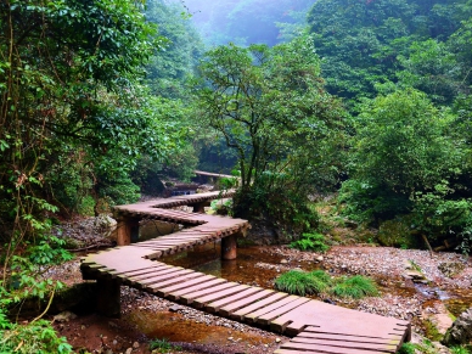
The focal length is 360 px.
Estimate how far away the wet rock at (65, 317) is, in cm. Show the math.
Edge pixels: (53, 319), (77, 315)
True span: about 33.9 cm
Span in the image = sqrt((77 - 53)^2 + (319 - 315)^2) = 24 px
Depth = focal length * true span / span in the image = 360 * 33.9 / 24 = 508.5 cm
